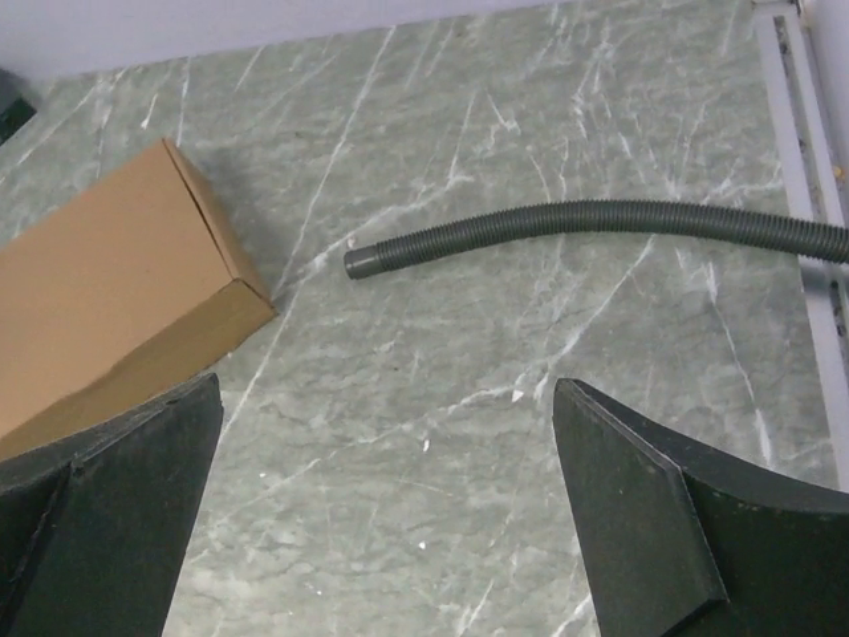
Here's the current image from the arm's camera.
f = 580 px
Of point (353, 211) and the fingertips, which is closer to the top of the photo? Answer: point (353, 211)
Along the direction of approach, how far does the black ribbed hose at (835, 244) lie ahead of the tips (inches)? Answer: 8.0
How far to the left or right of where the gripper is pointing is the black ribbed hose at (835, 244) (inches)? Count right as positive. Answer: +11.5
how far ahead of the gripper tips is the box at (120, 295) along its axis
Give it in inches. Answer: 8.9
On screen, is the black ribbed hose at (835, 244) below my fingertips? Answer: no
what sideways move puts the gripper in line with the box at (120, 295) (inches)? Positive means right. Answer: -9.0
